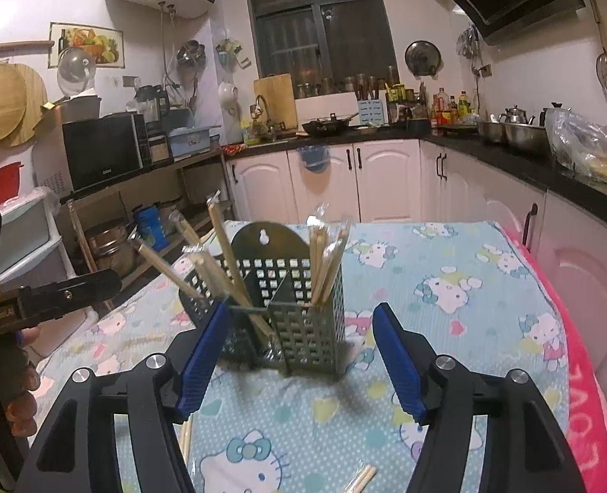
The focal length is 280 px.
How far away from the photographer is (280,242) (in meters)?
0.311

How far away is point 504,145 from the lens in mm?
610

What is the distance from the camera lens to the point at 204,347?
91 millimetres

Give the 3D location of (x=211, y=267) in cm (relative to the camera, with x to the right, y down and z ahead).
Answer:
(-8.3, 1.9, 23.7)

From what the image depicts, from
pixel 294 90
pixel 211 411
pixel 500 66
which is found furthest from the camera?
pixel 294 90

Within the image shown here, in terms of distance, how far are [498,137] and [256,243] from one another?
2.594ft

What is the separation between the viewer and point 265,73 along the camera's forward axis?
6.584ft

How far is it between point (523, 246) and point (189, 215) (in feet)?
5.421

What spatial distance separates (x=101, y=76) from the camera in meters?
1.000

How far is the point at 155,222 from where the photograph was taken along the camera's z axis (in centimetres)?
110.2

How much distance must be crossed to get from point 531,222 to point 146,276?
1363mm

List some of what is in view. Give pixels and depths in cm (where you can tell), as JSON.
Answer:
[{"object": "dark counter", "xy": [505, 160], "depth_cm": 51.3}, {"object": "dark green perforated utensil holder", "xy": [285, 303]}, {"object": "microwave", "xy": [101, 155], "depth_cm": 80.5}, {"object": "pink cloth", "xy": [590, 392]}, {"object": "cartoon-print tablecloth", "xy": [460, 294], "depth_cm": 36.9}]

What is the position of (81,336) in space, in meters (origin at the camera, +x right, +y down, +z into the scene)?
(-0.402, 0.167, 0.358)

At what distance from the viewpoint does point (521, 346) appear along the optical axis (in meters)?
0.243

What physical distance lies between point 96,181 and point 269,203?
1.152 m

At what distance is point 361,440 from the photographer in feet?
0.676

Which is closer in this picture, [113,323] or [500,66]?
[113,323]

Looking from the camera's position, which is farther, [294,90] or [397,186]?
[294,90]
